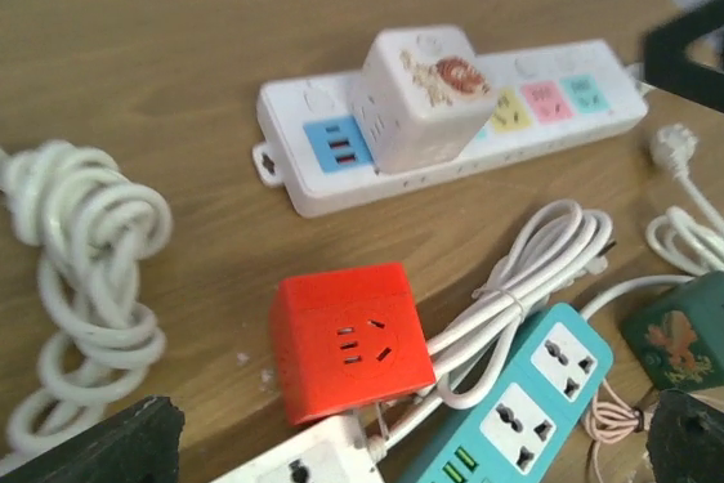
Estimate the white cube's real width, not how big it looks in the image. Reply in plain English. It measures about 7.2 centimetres.
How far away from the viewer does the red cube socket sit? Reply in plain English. It's roughly 21.7 centimetres from the lens.
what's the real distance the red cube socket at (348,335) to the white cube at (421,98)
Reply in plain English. I get 11.8 centimetres.
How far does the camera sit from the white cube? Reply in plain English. About 24.6 centimetres from the camera.
